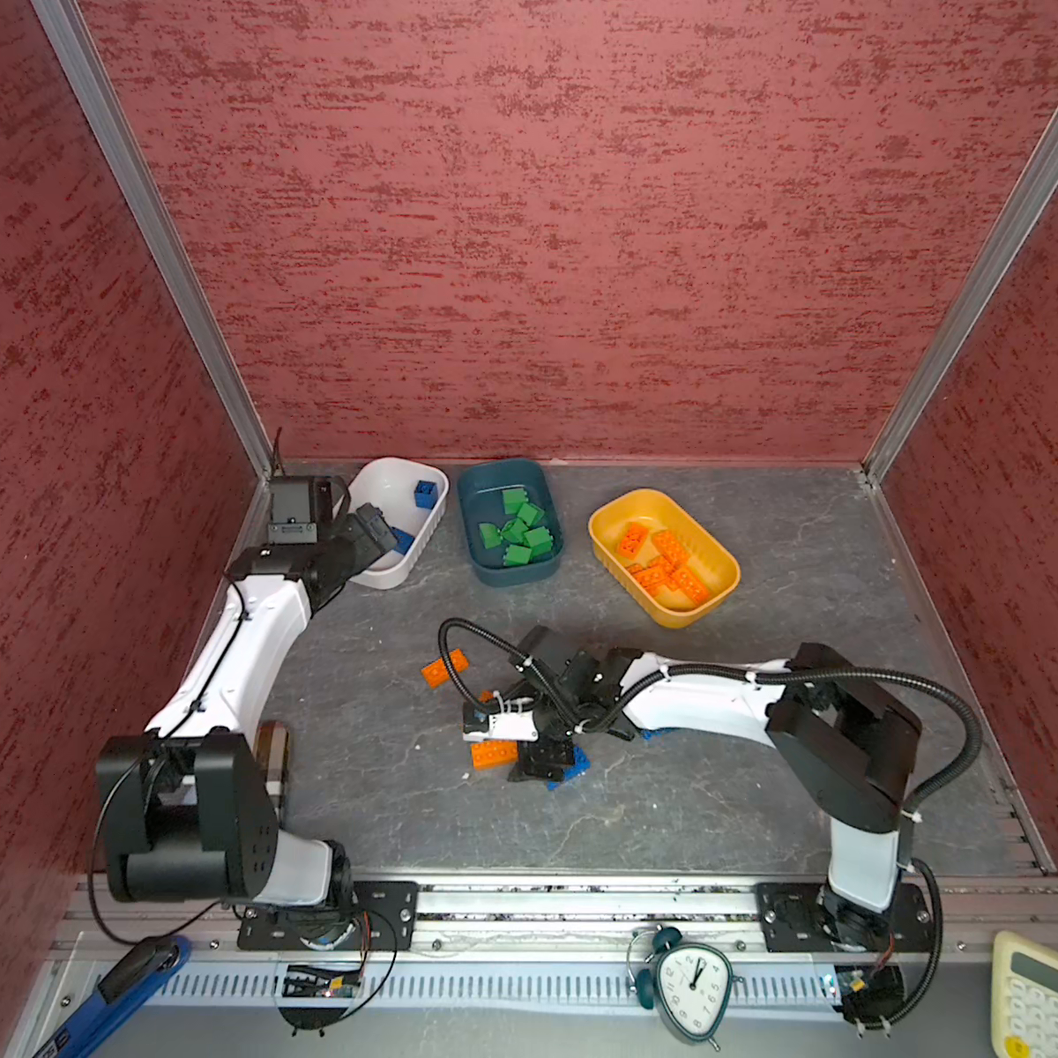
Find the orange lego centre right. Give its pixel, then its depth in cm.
(656, 583), 104.5 cm
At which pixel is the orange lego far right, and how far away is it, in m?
(677, 554), 1.080 m
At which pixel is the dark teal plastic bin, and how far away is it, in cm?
(515, 535), 110.4 cm
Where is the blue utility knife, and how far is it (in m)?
(138, 974), 0.682 m
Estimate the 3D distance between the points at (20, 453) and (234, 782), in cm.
51.5
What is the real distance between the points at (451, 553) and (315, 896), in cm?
58.0
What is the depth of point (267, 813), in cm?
47.4
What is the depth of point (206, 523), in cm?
108.2
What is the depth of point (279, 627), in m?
0.56
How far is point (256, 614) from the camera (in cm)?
54.5
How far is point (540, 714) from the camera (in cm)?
77.6
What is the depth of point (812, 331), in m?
1.04
